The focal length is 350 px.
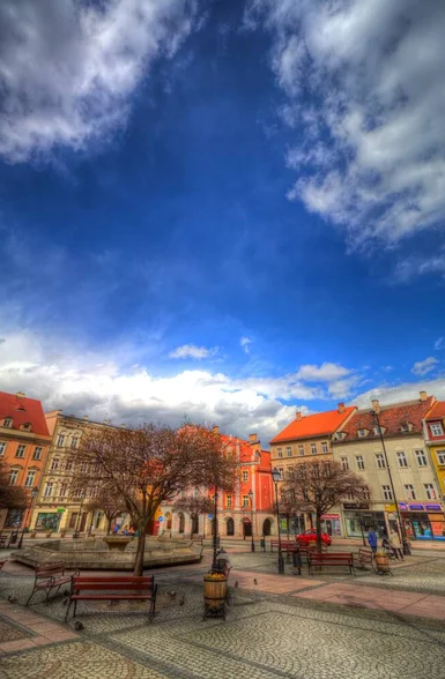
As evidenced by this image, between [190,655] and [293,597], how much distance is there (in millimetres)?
6610

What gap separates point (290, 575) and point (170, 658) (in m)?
12.1

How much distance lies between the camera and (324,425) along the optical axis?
5149 cm

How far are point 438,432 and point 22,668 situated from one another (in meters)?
43.0

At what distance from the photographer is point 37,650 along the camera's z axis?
6.74m

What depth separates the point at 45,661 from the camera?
6265 mm

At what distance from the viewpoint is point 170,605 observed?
34.6 feet

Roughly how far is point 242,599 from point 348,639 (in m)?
4.87

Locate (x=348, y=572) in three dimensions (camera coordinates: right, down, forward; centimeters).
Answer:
(627, 1173, 1714)

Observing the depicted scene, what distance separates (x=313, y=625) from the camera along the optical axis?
28.7ft

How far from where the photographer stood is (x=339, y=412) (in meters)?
52.3

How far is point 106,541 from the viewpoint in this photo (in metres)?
20.1

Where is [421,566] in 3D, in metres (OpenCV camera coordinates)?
(11.24, 13.00, 19.46)

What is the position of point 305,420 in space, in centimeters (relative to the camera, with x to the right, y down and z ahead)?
(1346, 1363, 5599)

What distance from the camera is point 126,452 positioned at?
14.9m

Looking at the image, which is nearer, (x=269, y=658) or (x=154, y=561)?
(x=269, y=658)

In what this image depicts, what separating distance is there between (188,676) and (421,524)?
4038cm

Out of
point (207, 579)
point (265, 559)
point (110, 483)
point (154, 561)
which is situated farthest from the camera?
point (265, 559)

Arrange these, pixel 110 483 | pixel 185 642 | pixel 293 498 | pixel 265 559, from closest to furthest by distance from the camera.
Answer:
1. pixel 185 642
2. pixel 110 483
3. pixel 265 559
4. pixel 293 498

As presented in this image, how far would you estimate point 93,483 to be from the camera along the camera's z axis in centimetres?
1676

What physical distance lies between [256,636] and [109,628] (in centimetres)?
351

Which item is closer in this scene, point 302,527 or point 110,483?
point 110,483

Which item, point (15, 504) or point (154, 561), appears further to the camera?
point (15, 504)
